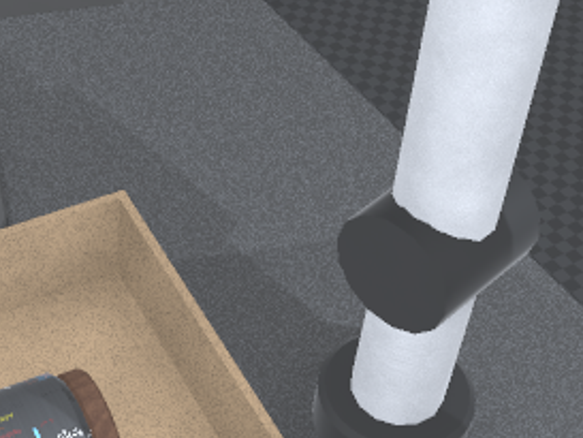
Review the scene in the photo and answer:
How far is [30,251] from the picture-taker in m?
0.884

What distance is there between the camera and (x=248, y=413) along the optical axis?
800 millimetres

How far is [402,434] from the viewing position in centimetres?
84.1

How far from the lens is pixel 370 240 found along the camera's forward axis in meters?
0.743

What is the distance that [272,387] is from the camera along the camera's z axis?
35.34 inches

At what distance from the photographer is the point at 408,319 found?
0.755m

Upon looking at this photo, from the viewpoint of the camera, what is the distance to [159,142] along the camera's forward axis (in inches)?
41.00
